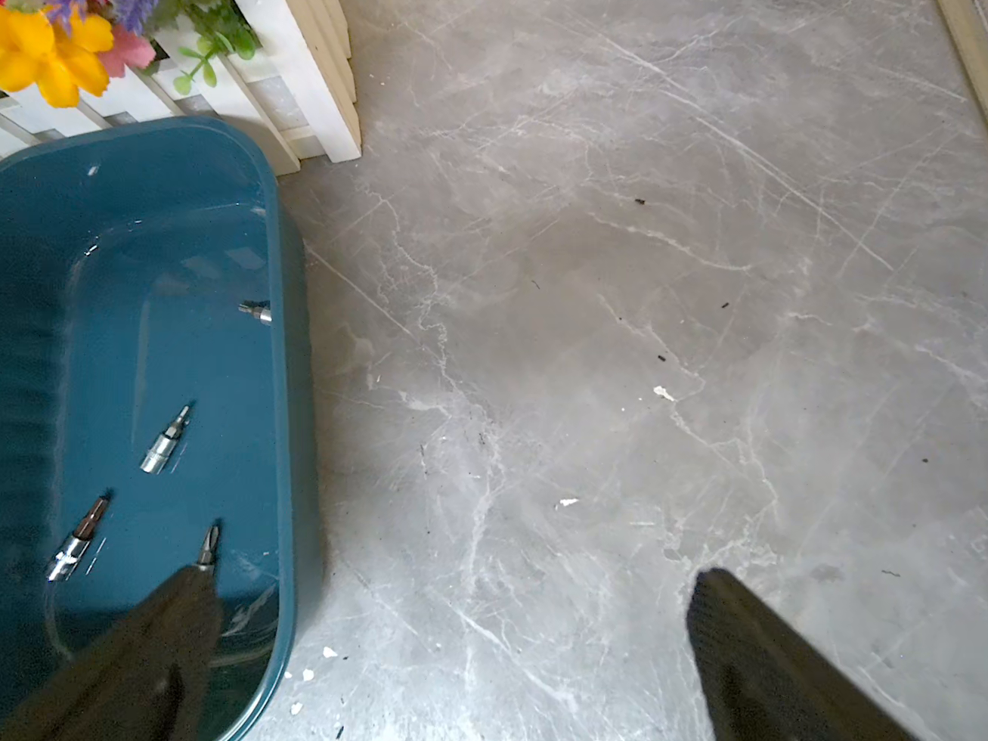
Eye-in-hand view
Would the test x > width / 2 evaluate to true for the white picket fence at <284, 95>?
no
Laying a cloth over one half of the frame, left or right, which half leaves the white picket fence at <284, 95> uncovered?
right
